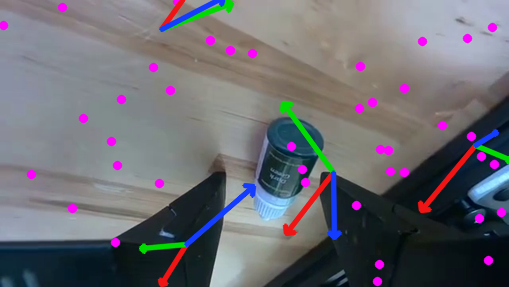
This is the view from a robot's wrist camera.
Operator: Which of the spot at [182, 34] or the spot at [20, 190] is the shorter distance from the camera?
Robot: spot at [182, 34]
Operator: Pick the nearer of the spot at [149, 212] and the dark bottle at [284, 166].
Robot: dark bottle at [284, 166]
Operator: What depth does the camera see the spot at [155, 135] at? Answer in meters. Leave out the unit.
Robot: 0.085
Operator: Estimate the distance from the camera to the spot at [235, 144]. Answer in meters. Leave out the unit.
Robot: 0.094
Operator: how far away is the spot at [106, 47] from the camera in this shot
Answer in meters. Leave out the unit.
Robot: 0.064
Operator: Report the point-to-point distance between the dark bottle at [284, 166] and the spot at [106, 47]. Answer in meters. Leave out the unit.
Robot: 0.058
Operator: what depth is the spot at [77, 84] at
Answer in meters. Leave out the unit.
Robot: 0.069
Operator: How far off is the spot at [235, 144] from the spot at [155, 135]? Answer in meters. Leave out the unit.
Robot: 0.027
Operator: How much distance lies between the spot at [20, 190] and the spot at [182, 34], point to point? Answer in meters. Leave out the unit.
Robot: 0.082
